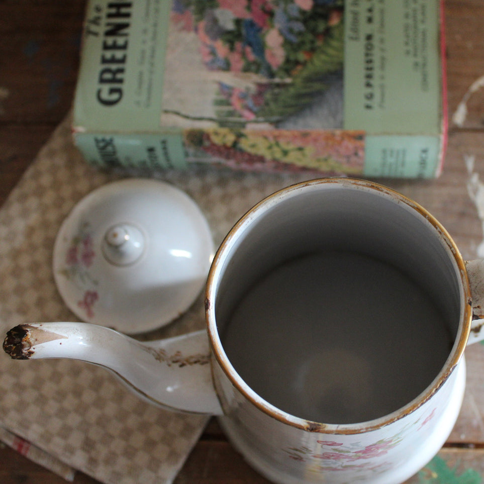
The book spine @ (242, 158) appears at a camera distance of 51.8 centimeters.
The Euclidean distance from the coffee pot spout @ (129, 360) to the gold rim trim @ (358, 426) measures 11.1 centimeters.
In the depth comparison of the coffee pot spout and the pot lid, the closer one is the coffee pot spout.
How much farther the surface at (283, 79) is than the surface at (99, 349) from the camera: 18.3 centimeters.
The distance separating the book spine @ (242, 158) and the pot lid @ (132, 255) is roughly 9.9 centimeters.
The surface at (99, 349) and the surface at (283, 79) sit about 25.2 centimeters from each other.
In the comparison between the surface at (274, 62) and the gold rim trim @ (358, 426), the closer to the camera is the gold rim trim @ (358, 426).
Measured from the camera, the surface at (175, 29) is 53.1 centimeters away.
